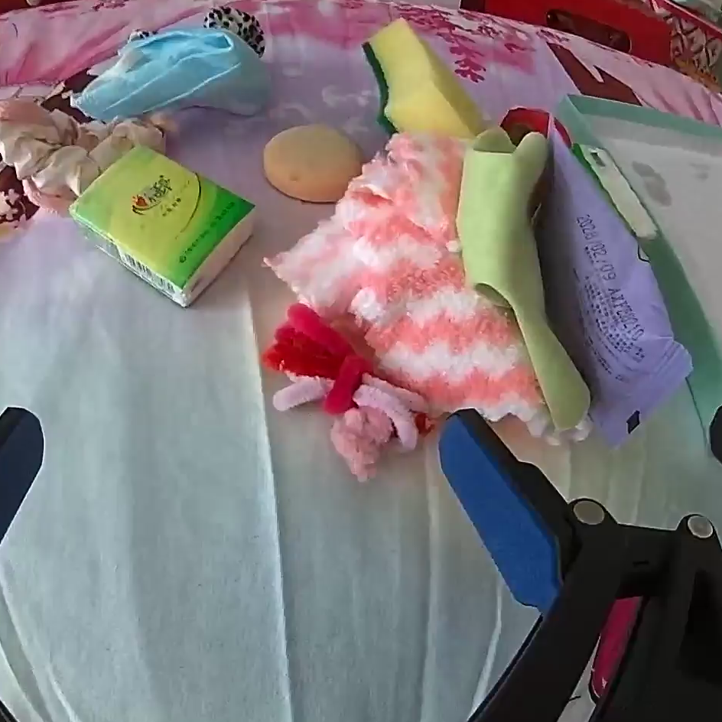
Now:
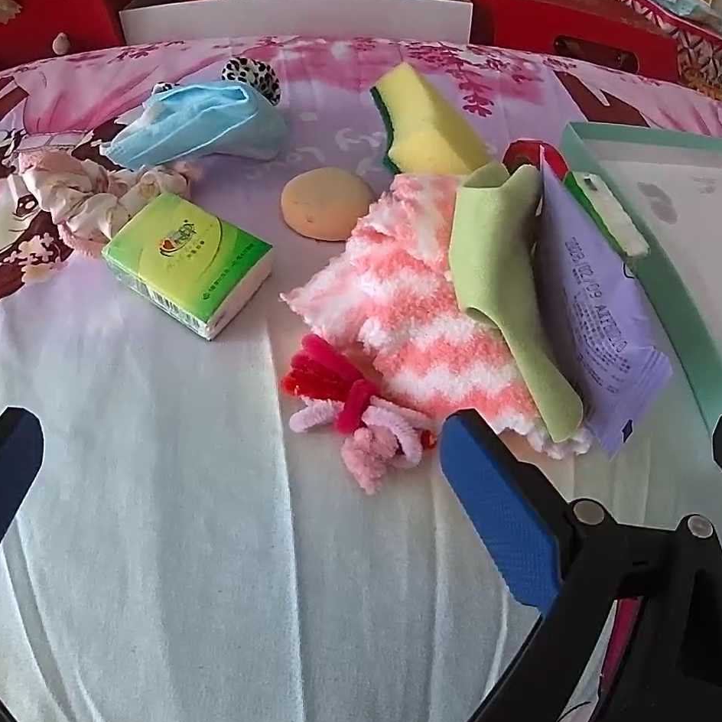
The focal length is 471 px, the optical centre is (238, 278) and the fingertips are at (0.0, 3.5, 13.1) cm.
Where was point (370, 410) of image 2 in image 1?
[363, 390]
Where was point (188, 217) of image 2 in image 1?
[164, 172]
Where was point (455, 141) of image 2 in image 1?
[455, 102]
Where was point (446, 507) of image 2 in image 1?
[440, 496]
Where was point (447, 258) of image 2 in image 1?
[454, 226]
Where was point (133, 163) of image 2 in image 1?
[105, 114]
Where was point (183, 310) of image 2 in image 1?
[157, 273]
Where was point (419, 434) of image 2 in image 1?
[415, 417]
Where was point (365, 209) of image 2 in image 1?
[358, 170]
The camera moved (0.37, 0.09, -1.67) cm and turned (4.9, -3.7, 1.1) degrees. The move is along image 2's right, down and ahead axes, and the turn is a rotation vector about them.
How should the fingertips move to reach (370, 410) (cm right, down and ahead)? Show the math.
Same point in image 1: (363, 390)
Lens distortion: small
Corrected for the turn = (363, 390) rotated by (-4.9, 3.7, -1.1) degrees = (402, 433)
Disparity in x = 402 - 370 = 32 px
Pixels from centre = 402 - 238 = 164 px
Depth = (focal length * move right - pixels from centre * move ahead) / disparity = (471 * 0.37 - 164 * (-1.67)) / 32 = (174.27 - (-273.88)) / 32 = 448.15 / 32 = 14.0 cm
Right of the camera ≈ 4.2 cm
Down from the camera ≈ 4.2 cm
From the fingertips = (right, down, depth) - fingertips = (4.2, 4.2, 14.0) - (0.0, 3.5, 13.1) = (4.2, 0.7, 0.9) cm
Between the fingers? maybe
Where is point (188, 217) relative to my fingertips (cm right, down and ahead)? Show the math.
Same point in image 1: (164, 172)
Lens distortion: small
Corrected for the turn = (164, 172) rotated by (-4.9, 3.7, -1.1) degrees = (194, 215)
Disparity in x = 194 - 188 = 6 px, too small to triangulate
Depth ≈ 21.3 cm
Right of the camera = (x - centre x) * depth / focal length = (188 - 238) * 21.3 / 471 = -2.3 cm
Down from the camera = (y - centre y) * depth / focal length = (217 - 278) * 21.3 / 471 = -2.8 cm
From the fingertips = (right, down, depth) - fingertips = (-2.3, -2.8, 21.3) - (0.0, 3.5, 13.1) = (-2.3, -6.3, 8.2) cm
Between the fingers? no
